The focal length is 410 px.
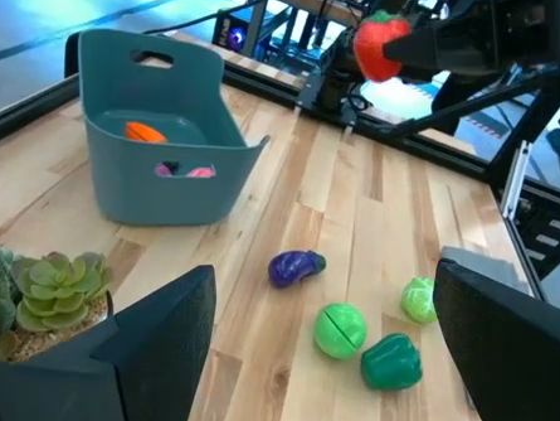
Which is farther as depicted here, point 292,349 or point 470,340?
point 292,349

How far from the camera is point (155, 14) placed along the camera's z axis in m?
3.52

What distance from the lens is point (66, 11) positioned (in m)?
3.12

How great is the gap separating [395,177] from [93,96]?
0.50 m

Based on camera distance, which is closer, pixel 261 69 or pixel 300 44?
pixel 261 69

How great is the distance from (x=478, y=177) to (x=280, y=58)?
2389 millimetres

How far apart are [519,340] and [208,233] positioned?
0.42 meters

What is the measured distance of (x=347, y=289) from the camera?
471mm

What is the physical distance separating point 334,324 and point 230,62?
26.37 inches

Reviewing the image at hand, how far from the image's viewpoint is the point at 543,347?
6.5 cm

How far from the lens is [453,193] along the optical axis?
747 mm

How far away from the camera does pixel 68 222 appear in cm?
42.5

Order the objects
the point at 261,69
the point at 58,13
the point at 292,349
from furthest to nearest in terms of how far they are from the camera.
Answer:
the point at 58,13, the point at 261,69, the point at 292,349

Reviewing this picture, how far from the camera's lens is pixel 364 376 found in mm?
377

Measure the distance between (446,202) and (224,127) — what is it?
1.342ft

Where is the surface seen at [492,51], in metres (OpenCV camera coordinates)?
(0.148, -0.111, 0.280)

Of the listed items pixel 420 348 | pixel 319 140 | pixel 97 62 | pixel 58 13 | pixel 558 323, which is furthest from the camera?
pixel 58 13

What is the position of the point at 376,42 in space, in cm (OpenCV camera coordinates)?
(7.0, -12.2, 29.4)

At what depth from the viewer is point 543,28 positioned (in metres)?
0.26

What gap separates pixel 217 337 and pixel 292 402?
0.09 meters

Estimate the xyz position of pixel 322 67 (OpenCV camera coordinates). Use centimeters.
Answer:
(8.4, -28.2, 80.2)

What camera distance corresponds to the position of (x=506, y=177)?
801 millimetres

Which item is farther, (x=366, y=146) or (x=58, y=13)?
(x=58, y=13)
